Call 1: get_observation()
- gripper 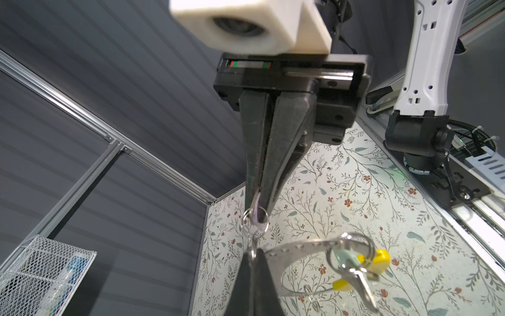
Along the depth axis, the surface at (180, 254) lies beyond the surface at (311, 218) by 188 mm.
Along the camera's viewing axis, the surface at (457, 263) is 290 mm out.
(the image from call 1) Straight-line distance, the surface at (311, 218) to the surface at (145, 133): 655 mm.
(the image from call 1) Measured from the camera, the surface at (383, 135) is 495 mm away.
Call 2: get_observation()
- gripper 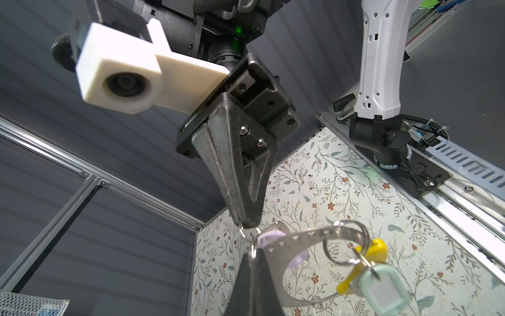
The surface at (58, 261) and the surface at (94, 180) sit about 255 mm from each other.
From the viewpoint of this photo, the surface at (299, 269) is 431 mm away.
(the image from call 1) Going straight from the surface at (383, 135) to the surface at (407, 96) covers 209 mm.
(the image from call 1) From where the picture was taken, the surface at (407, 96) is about 312 mm away.
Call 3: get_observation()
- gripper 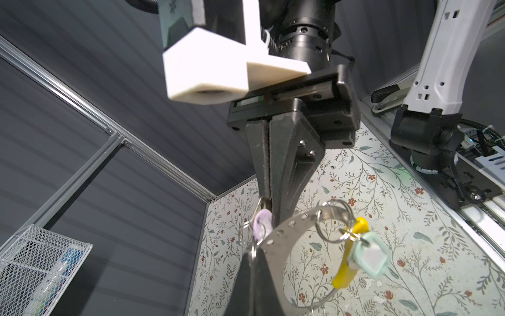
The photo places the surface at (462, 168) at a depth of 341 mm.
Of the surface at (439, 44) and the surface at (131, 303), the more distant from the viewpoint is the surface at (131, 303).
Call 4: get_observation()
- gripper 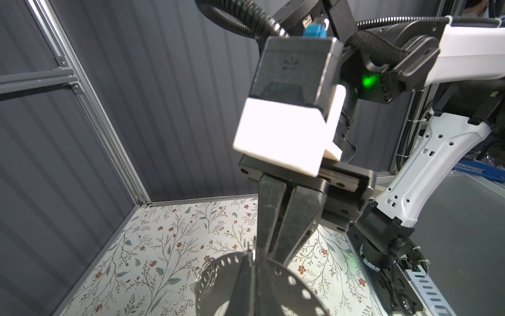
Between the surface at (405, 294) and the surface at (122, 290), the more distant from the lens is the surface at (122, 290).
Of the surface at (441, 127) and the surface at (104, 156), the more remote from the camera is the surface at (104, 156).
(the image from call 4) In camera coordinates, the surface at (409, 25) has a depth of 155 mm.
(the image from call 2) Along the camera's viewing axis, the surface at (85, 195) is 582 mm out.
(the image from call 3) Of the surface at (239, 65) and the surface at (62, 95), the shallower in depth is the surface at (239, 65).
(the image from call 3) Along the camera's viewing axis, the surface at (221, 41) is 74 mm out.
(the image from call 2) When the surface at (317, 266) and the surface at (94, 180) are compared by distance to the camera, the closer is the surface at (317, 266).
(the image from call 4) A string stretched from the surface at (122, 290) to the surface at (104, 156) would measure 399 mm.
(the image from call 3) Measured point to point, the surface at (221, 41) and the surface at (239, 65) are 12 mm apart.
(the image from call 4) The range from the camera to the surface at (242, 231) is 542 mm.
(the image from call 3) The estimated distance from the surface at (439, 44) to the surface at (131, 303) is 851 mm.
